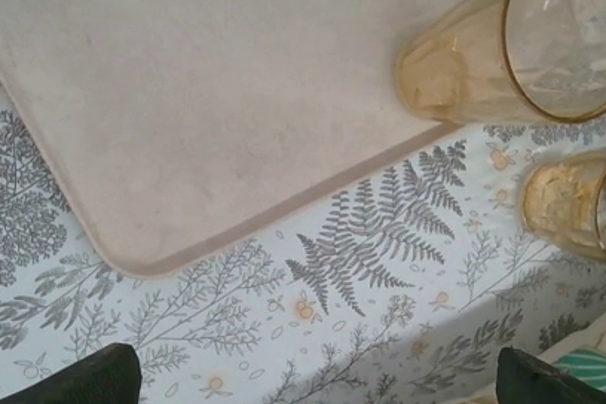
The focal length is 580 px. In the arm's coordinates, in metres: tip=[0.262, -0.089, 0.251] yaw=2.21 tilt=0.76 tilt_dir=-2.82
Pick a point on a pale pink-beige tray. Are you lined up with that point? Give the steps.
Pale pink-beige tray: at (195, 75)
Going straight down, the gripper lands at: (213, 257)
Offset right in the picture ≈ -0.008 m
Offset up in the picture ≈ 0.113 m
Picture right, in the arm's axes = (cos(yaw), sin(yaw)) = (cos(2.21), sin(2.21)) = (-0.597, 0.803)
Picture up, in the arm's axes = (-sin(yaw), cos(yaw)) = (-0.803, -0.597)
Move = offset right × picture right + offset up × picture up = -0.008 × (-0.597, 0.803) + 0.113 × (-0.803, -0.597) = (-0.086, -0.074) m
Target = tip + move = (0.262, -0.089) + (-0.086, -0.074) = (0.176, -0.163) m
Length of the move = √((-0.086)² + (-0.074)²) = 0.113 m
Lined up (within 0.02 m)? 0.113 ≥ 0.02, so no
